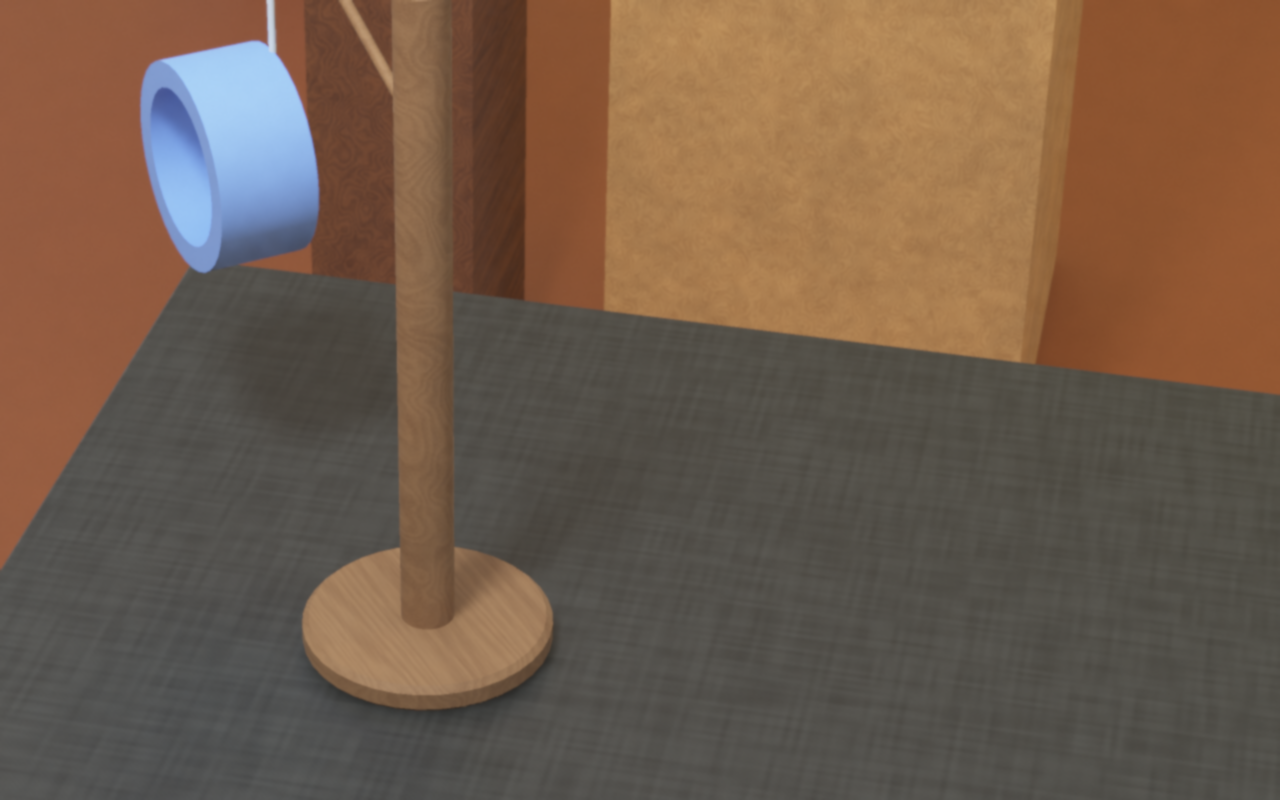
Of pixel 83,296 and pixel 199,242, the one nearer the lens is pixel 199,242.
The z-distance from the camera to pixel 986,598 is 5 ft.
The estimated depth of pixel 357,647 from the camera is 5 ft.
From the lens, pixel 391,394 is about 6 ft away.
As the crow flies, pixel 219,41 to pixel 199,242 is 7 ft.
